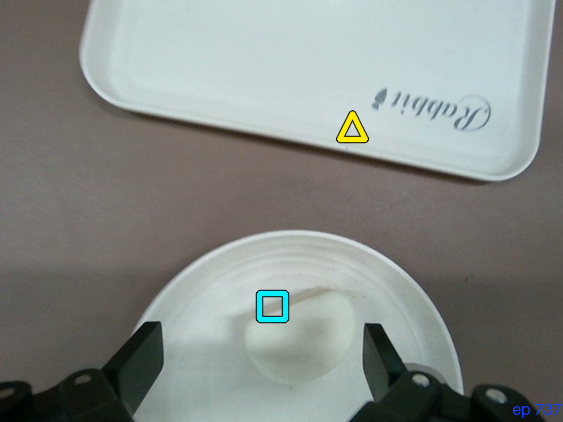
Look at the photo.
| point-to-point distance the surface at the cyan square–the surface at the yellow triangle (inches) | 5.1 |
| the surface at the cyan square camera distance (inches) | 8.1 |
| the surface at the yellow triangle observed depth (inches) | 9.1 |
